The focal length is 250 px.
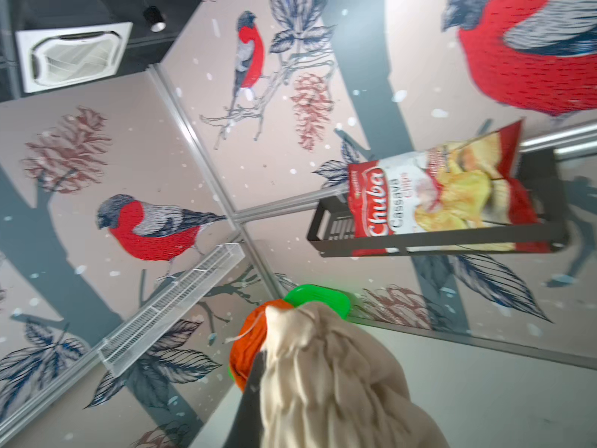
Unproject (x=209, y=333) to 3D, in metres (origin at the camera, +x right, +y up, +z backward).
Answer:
(-0.306, -0.349, -0.835)

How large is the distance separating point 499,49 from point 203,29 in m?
0.64

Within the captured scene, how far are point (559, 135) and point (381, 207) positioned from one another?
0.25 metres

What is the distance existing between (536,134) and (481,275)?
288mm

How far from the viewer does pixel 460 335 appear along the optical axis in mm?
674

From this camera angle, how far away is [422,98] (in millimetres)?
483

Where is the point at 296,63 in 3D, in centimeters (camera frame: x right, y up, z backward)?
(-0.7, 34.0, -56.6)

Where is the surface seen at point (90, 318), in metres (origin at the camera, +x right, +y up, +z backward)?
(-0.537, -0.226, -0.597)

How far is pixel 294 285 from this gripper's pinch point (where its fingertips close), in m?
0.91

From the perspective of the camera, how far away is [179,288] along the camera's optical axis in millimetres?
730

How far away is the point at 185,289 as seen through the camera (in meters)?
0.73

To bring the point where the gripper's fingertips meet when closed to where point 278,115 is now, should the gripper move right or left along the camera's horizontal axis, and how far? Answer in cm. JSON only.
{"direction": "left", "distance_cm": 4.5}

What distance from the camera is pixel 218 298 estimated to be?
2.859ft

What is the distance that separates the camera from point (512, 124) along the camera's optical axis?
1.237ft

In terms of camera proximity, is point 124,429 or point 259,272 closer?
point 124,429

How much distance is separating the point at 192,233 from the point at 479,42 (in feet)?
2.67

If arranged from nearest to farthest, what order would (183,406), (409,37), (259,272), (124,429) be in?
(409,37)
(124,429)
(183,406)
(259,272)

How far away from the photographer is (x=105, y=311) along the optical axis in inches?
24.48

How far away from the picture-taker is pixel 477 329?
655 millimetres

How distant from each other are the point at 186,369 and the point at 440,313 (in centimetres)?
75.2

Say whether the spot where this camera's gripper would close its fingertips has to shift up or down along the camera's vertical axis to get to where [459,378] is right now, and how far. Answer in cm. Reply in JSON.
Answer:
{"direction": "down", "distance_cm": 26.1}

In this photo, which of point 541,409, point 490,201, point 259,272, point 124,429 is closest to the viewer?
point 490,201

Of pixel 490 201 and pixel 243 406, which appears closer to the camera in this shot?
pixel 243 406

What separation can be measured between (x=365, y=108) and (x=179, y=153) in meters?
0.60

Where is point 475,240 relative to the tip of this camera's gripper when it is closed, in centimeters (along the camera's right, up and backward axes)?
(26.4, 2.8, -29.7)

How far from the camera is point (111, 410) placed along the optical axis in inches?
24.14

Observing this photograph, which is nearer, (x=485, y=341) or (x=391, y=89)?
(x=391, y=89)
